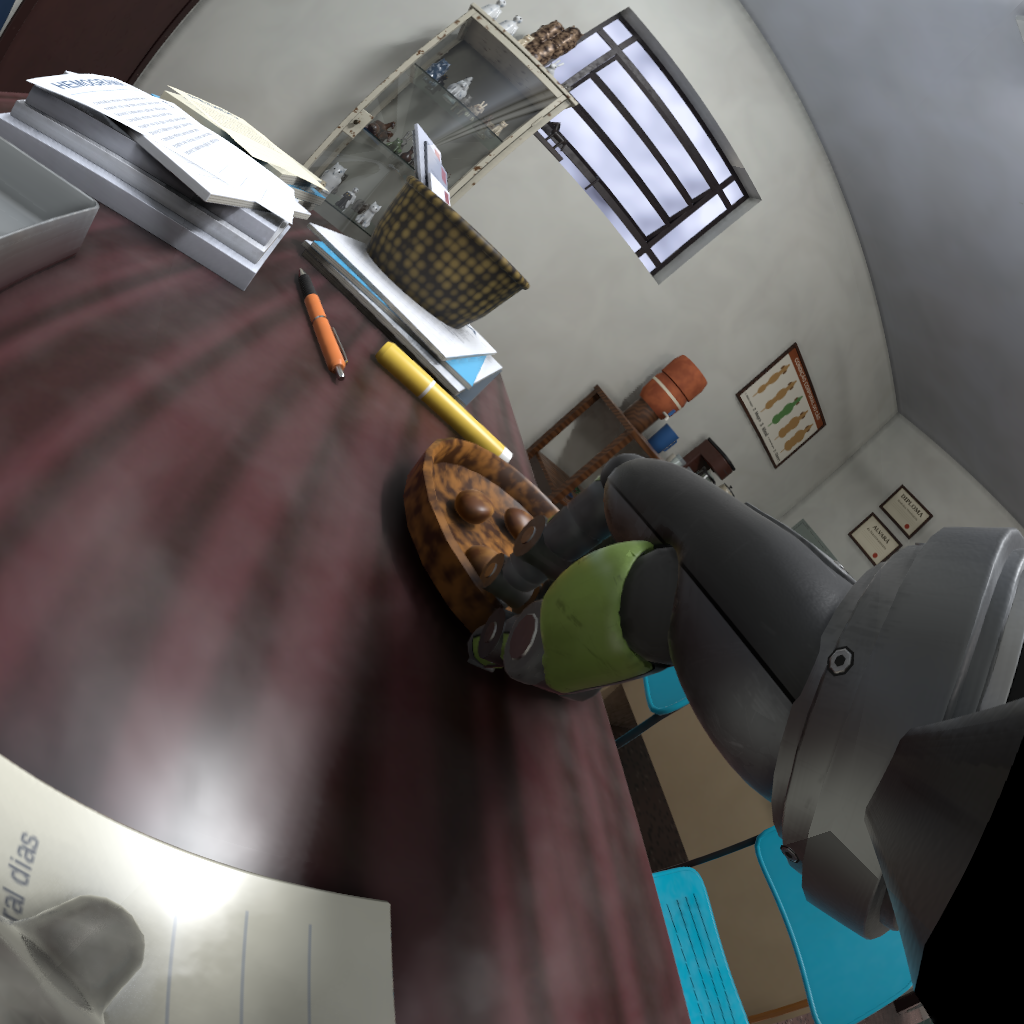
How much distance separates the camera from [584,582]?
9.6 cm

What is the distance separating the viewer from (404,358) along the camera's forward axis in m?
0.304

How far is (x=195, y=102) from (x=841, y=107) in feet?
8.494

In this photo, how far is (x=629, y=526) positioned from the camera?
0.108 m

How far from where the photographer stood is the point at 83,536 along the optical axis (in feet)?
0.267

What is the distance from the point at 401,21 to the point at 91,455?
2144mm

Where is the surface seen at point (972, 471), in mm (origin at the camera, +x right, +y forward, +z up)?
(3446, 2322, 303)

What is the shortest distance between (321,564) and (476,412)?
0.285m

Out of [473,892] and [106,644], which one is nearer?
[106,644]

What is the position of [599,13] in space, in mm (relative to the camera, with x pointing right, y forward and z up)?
(364, 1144, 2072)

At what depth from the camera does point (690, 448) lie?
281.3 cm

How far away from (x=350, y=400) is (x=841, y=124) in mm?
2738

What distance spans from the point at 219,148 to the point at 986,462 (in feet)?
13.017

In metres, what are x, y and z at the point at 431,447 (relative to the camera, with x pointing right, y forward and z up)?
(-0.038, 0.217, 0.030)

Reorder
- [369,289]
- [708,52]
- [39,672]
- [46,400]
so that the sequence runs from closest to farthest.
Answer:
[39,672]
[46,400]
[369,289]
[708,52]

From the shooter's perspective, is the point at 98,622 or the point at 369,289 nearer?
the point at 98,622

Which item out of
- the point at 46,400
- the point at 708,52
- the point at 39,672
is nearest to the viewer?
the point at 39,672

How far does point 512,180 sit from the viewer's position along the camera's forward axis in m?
1.639

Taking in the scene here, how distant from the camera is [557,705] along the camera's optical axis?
20.0 cm

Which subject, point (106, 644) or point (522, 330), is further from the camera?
point (522, 330)

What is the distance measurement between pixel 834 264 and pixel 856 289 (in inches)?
12.10

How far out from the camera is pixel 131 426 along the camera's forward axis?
0.112 m

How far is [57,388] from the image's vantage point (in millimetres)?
91
